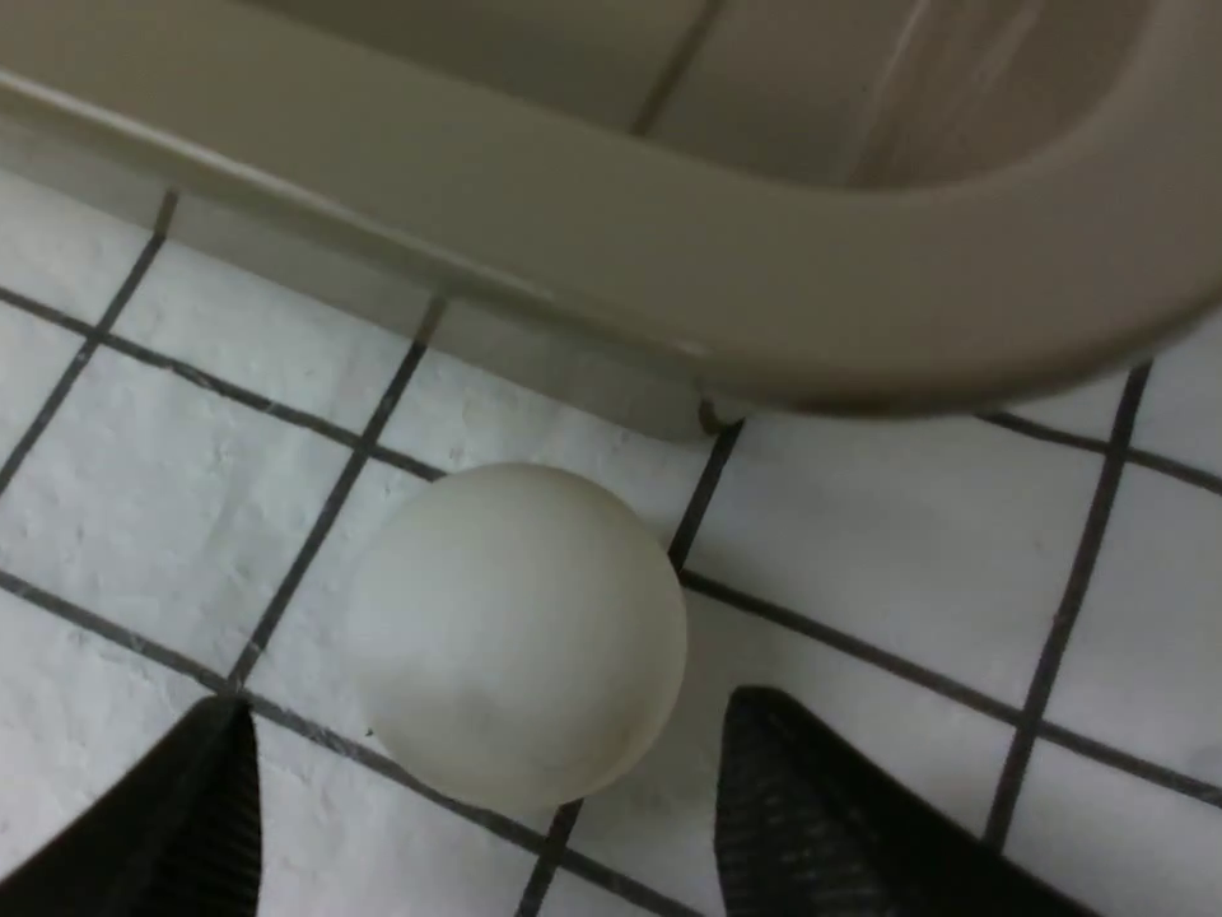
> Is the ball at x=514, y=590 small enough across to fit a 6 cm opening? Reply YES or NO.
YES
